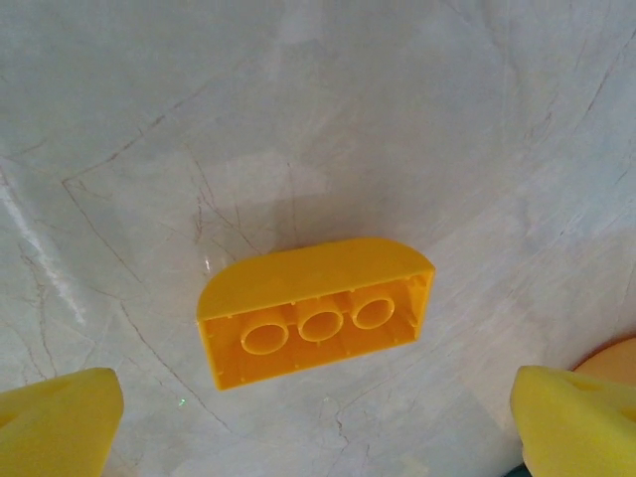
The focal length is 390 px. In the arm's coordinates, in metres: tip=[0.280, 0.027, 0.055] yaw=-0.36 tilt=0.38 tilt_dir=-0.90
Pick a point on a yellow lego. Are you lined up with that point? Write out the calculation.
Yellow lego: at (316, 310)
Where the gripper would land: (292, 328)
Error right in the image: about 0.006 m
Error up in the image: about 0.006 m
Image right, in the arm's axes = (cos(yaw), sin(yaw)) = (cos(-0.36), sin(-0.36)) = (0.936, -0.352)
Image up, in the arm's axes = (-sin(yaw), cos(yaw)) = (0.352, 0.936)
Move = error right * image right + error up * image up = 0.006 * (0.936, -0.352) + 0.006 * (0.352, 0.936) = (0.008, 0.004) m
Goal = tip + move = (0.280, 0.027) + (0.008, 0.004) = (0.288, 0.031) m
Distance to move = sqrt(0.008^2 + 0.004^2) = 0.009 m
Lined up (within 0.02 m)? 0.009 < 0.02, so yes
